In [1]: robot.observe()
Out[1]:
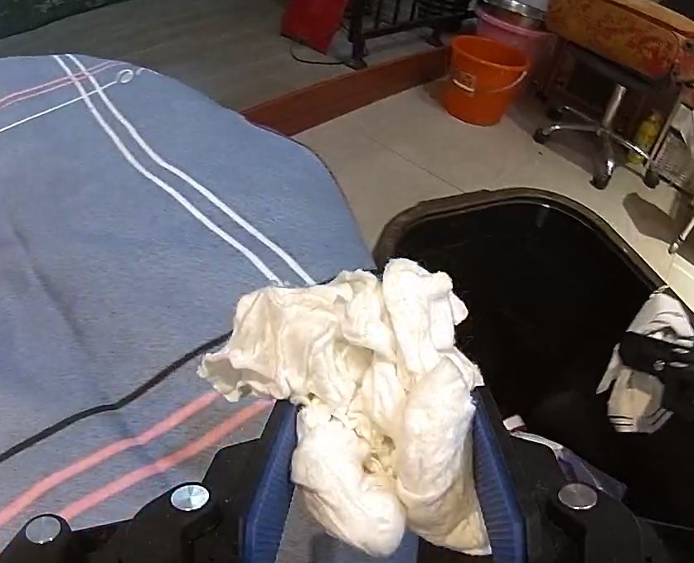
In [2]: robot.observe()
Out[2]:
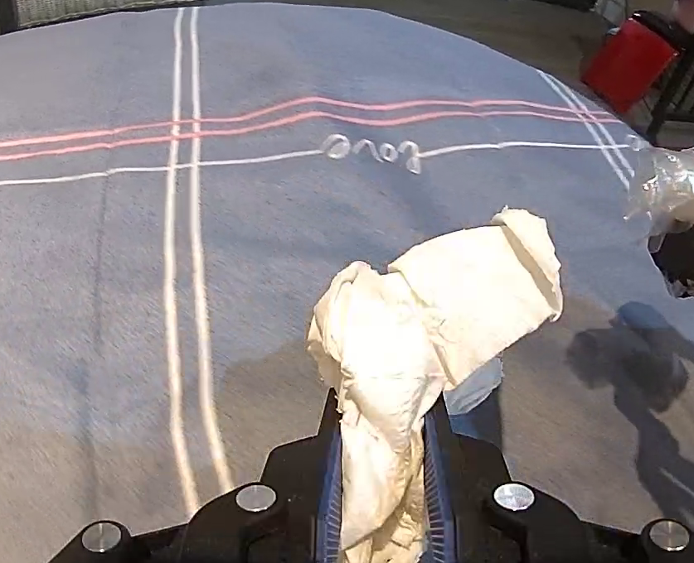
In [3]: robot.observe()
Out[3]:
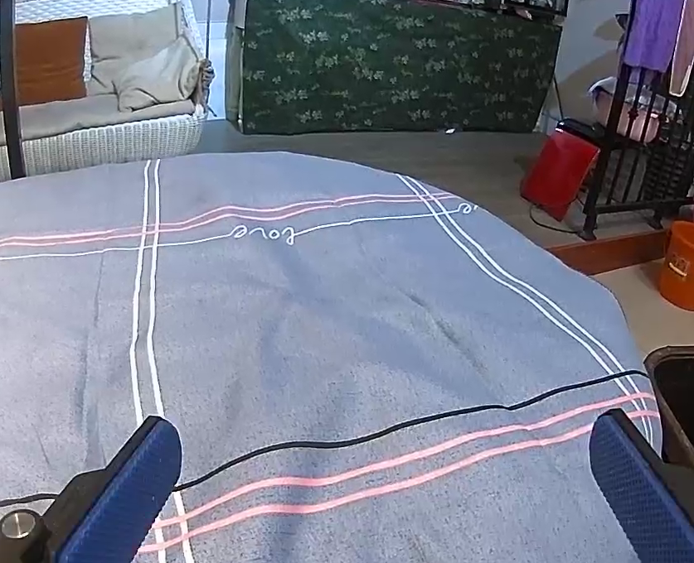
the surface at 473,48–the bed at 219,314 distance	2636 mm
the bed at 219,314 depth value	363 mm
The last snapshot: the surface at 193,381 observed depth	301 mm
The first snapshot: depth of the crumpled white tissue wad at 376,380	110 mm
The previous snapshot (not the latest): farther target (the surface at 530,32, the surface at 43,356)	the surface at 530,32
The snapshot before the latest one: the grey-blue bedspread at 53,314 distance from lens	192 mm
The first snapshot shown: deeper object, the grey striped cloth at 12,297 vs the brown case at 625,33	the brown case
